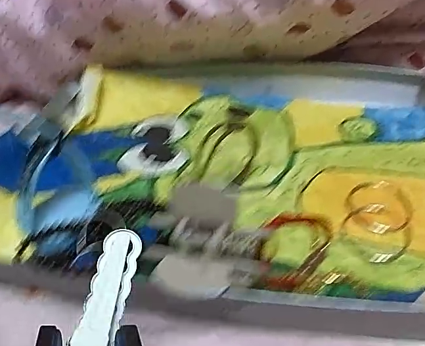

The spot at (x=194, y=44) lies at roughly 34.3 centimetres from the camera.
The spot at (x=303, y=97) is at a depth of 36.2 centimetres.
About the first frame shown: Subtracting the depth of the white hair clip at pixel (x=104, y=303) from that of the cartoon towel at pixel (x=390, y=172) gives 15.6 centimetres.
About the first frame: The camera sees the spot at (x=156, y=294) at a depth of 17.9 centimetres.
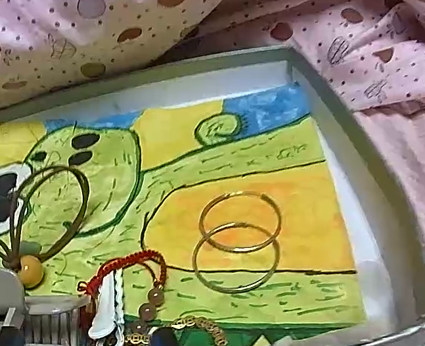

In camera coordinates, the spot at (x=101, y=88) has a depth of 32.0 centimetres.
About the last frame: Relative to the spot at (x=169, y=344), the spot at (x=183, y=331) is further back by 6.6 centimetres.
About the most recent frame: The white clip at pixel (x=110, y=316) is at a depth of 17.2 centimetres.
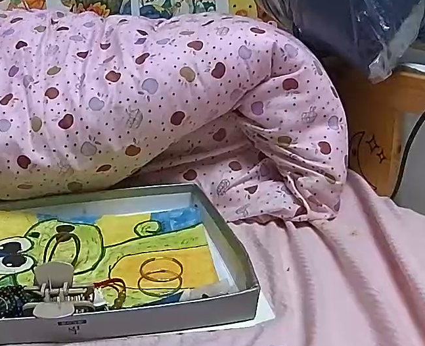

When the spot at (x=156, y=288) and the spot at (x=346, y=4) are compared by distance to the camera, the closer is the spot at (x=156, y=288).
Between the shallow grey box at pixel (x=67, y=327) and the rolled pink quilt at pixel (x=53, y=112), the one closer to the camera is the shallow grey box.
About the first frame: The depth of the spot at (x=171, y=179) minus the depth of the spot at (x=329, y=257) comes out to 6.9 centimetres.
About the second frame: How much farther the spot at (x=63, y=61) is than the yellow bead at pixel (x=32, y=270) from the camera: 7.9 centimetres.
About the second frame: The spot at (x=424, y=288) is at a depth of 14.1 centimetres.
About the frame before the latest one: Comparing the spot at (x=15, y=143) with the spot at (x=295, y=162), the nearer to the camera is the spot at (x=295, y=162).
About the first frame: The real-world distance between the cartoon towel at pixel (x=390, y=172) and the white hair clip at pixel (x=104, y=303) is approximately 23.2 centimetres.
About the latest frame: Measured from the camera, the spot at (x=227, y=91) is 50.0 centimetres away.
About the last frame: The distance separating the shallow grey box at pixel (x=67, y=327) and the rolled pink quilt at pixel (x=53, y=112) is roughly 26.9 centimetres.
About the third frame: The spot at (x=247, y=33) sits 50.1 centimetres from the camera.
